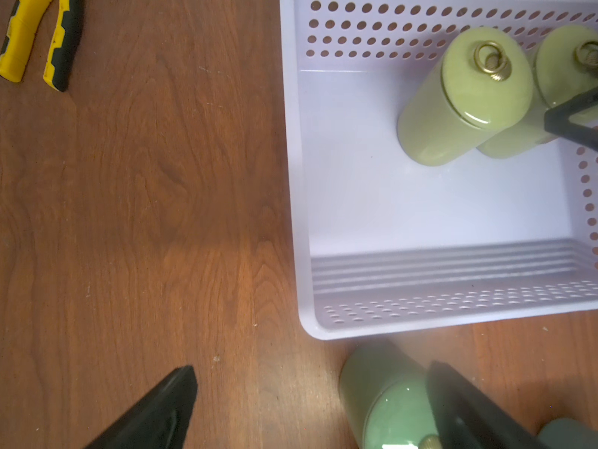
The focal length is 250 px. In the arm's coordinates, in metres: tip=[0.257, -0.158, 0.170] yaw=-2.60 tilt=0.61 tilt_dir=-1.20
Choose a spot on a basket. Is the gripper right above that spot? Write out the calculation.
Basket: pixel (477, 239)
Going straight down, the gripper lands at: (301, 324)
Offset right in the image ≈ 0.200 m
Offset up in the image ≈ 0.064 m
Image right, in the arm's axes = (cos(yaw), sin(yaw)) = (cos(-2.60), sin(-2.60)) = (-0.857, -0.516)
Image up, in the arm's axes = (-sin(yaw), cos(yaw)) = (0.516, -0.857)
Move = offset right × image right + offset up × image up = 0.200 × (-0.857, -0.516) + 0.064 × (0.516, -0.857) = (-0.138, -0.158) m
Target = tip + move = (0.257, -0.158) + (-0.138, -0.158) = (0.119, -0.316) m
Length of the move = √((-0.138)² + (-0.158)²) = 0.210 m
Lined up (within 0.02 m)? 0.210 ≥ 0.02, so no
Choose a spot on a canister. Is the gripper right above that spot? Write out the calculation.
Canister: pixel (472, 98)
Going straight down, the gripper lands at: (301, 324)
Offset right in the image ≈ 0.131 m
Offset up in the image ≈ 0.157 m
Image right, in the arm's axes = (cos(yaw), sin(yaw)) = (cos(-2.60), sin(-2.60)) = (-0.857, -0.516)
Image up, in the arm's axes = (-sin(yaw), cos(yaw)) = (0.516, -0.857)
Move = offset right × image right + offset up × image up = 0.131 × (-0.857, -0.516) + 0.157 × (0.516, -0.857) = (-0.031, -0.202) m
Target = tip + move = (0.257, -0.158) + (-0.031, -0.202) = (0.226, -0.360) m
Length of the move = √((-0.031)² + (-0.202)²) = 0.204 m
Lined up (within 0.02 m)? 0.204 ≥ 0.02, so no
